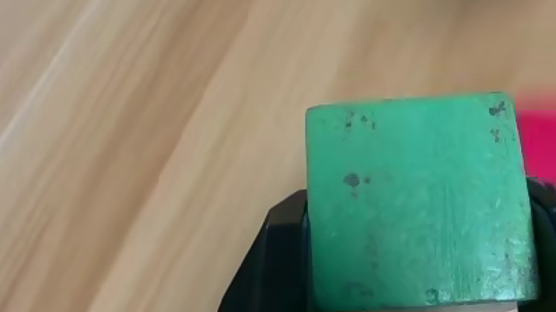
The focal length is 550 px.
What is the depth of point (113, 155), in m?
0.253
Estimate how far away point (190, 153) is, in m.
0.250
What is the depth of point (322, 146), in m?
0.105
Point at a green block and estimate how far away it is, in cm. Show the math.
Location: (421, 199)
Edge pixels: (309, 210), (528, 195)
Apparent span = √((528 - 309)² + (210 - 195)²) = 220 px
True span ≈ 4.0 cm
Distance from the camera = focal length × true span / apparent span = 550 × 4.0 / 220 = 10.0 cm
